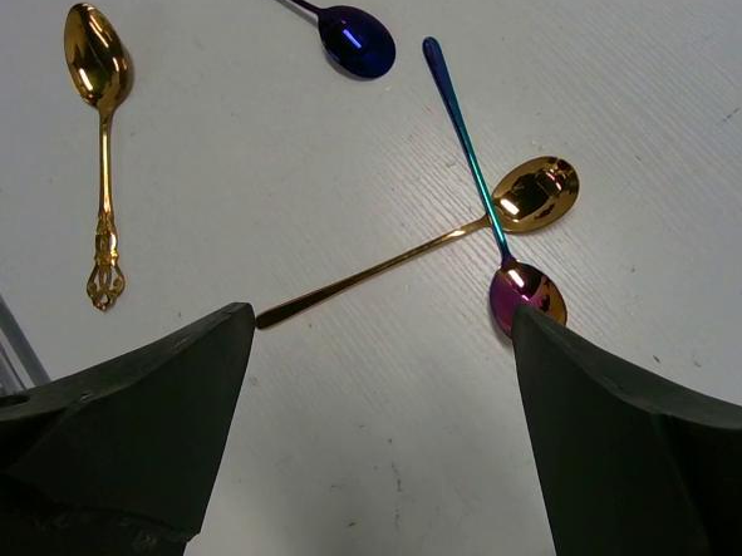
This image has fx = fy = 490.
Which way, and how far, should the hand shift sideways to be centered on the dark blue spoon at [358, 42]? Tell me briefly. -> Around 0.024 m left.
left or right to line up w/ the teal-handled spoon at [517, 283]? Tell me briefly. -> My answer: right.
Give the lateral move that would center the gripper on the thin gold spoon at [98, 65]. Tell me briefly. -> Looks like 0.199 m left.
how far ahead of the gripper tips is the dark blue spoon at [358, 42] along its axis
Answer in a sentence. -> That'd be 0.228 m.
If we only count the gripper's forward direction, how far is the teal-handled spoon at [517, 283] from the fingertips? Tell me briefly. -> Something like 0.082 m.
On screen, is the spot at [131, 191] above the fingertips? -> Yes.
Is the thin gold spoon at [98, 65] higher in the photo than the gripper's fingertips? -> Yes.
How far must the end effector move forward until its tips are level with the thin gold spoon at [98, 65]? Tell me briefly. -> Close to 0.225 m.
